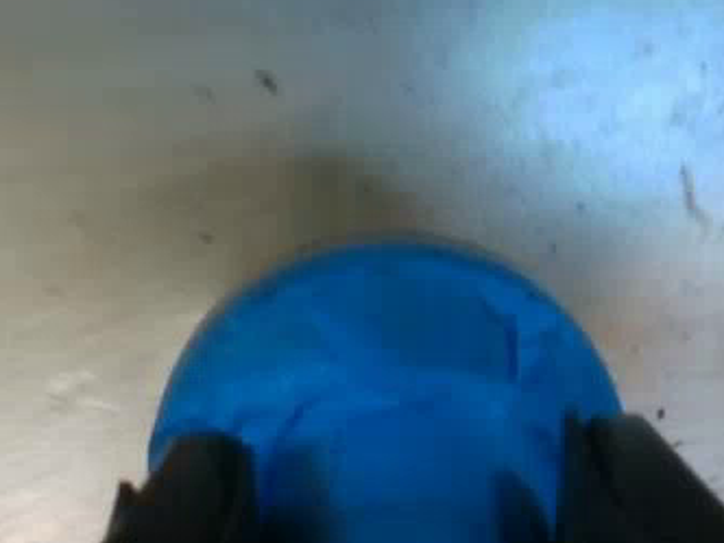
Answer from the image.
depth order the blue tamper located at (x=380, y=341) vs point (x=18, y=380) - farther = point (x=18, y=380)
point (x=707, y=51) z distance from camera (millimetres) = 173
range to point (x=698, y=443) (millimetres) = 189
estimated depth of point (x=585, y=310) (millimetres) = 183
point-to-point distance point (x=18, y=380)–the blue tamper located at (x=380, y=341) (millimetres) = 75
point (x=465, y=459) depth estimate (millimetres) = 113
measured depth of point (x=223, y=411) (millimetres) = 125
